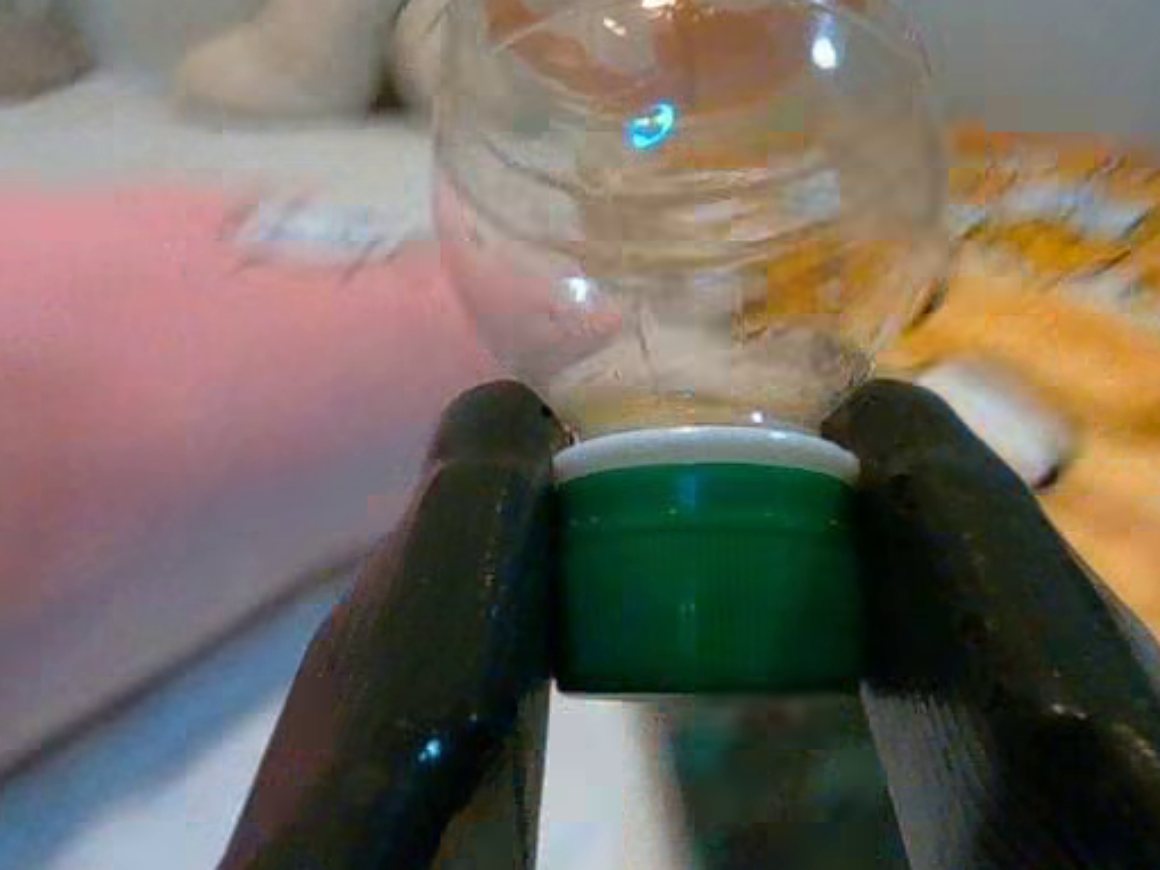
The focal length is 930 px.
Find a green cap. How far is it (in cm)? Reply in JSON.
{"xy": [709, 559], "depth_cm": 7.3}
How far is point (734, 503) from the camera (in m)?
0.074
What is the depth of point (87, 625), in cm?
25.7
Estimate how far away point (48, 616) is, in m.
0.247
